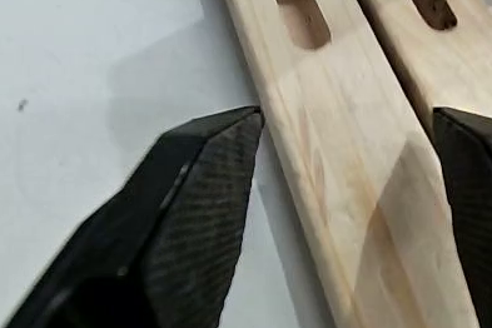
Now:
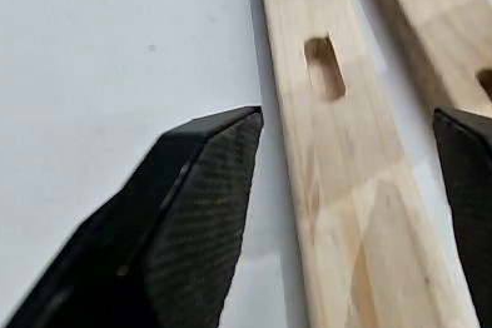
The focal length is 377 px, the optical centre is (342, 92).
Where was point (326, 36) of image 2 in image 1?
moved
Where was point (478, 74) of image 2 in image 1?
out of view
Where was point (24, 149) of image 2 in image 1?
out of view
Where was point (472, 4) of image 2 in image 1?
out of view
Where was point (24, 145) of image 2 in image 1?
out of view
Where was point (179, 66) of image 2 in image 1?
out of view
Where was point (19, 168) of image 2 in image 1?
out of view
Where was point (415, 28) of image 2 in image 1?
out of view
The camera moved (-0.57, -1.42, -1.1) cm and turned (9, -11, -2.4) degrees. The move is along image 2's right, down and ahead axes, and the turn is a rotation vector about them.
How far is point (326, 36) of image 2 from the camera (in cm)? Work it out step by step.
In image 1: it moved, so can't triangulate
Depth by eye ≈ 15.0 cm
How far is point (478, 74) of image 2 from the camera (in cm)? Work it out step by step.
In image 1: out of view, so can't triangulate
Depth by eye ≈ 13.2 cm
